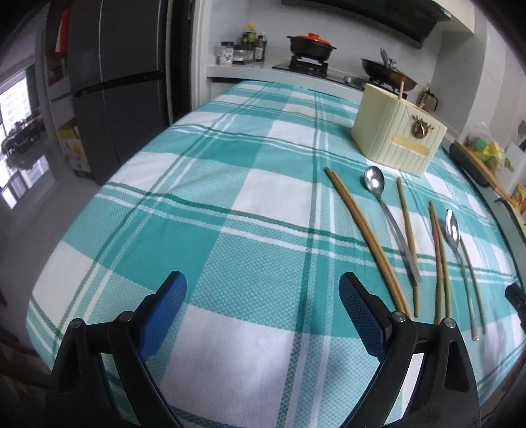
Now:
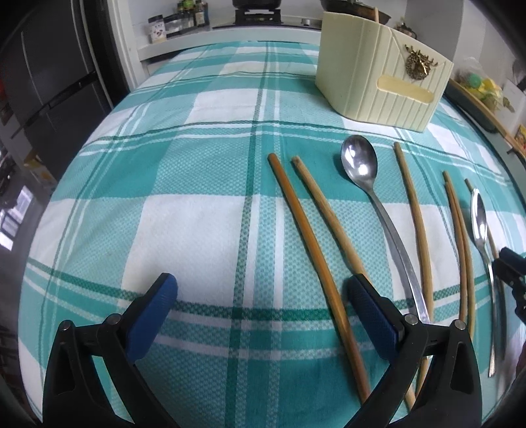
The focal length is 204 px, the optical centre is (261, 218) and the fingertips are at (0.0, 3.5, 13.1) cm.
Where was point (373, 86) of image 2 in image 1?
[388, 140]
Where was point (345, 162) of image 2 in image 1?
[366, 179]
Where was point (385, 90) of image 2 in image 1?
[396, 143]
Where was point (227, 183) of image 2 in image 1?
[302, 174]
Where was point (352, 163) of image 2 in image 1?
[370, 179]
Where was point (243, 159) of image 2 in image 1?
[310, 166]
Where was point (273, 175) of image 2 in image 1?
[327, 177]
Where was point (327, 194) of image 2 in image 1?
[355, 192]
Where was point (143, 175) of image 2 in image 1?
[244, 156]
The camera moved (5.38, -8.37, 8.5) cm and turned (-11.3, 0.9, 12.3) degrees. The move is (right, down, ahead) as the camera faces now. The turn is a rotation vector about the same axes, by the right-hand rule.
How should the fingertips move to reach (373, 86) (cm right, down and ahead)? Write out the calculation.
In image 1: (388, 140)
Lens distortion: noticeable, but triangulation still works here
With the camera's turn undone = (388, 140) rotated by (11.3, -0.9, -12.3) degrees = (372, 62)
Disparity in y = 62 - 86 = -24 px
Pixels from centre = 62 - 218 = -156 px
Depth = (focal length * move down - pixels from centre * move ahead) / disparity = (204 * (-8.37) - (-156) * 8.5) / (-24) = (-1707.48 - (-1326)) / (-24) = -381.48 / (-24) = 15.9 cm
Right of the camera ≈ 12.0 cm
Down from the camera ≈ -14.1 cm
From the fingertips = (right, down, depth) - fingertips = (12.0, -14.1, 15.9) - (0.0, 3.5, 13.1) = (12.0, -17.6, 2.8) cm
Between the fingers? no
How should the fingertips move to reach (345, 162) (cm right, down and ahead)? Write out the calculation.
In image 1: (366, 179)
Lens distortion: too large to triangulate
Estimated depth ≈ 14.2 cm
Right of the camera ≈ 6.4 cm
Down from the camera ≈ -4.2 cm
From the fingertips = (right, down, depth) - fingertips = (6.4, -4.2, 14.2) - (0.0, 3.5, 13.1) = (6.4, -7.7, 1.1) cm
Between the fingers? no
